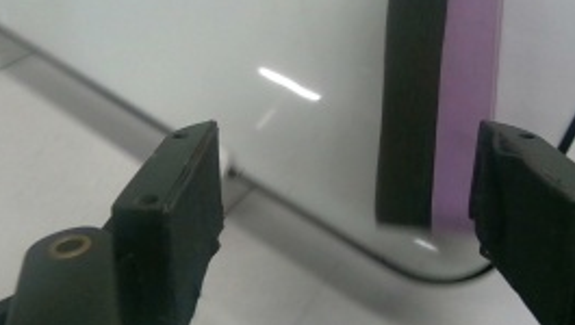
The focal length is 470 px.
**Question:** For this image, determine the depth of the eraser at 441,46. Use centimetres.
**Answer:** 12.2 centimetres

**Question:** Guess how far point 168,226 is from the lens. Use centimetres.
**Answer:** 7.1 centimetres

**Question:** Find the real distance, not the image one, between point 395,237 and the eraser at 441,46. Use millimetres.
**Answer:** 76 millimetres

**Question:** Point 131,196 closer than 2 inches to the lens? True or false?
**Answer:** false

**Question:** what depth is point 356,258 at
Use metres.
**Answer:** 0.206 metres

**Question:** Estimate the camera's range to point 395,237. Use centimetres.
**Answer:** 17.1 centimetres

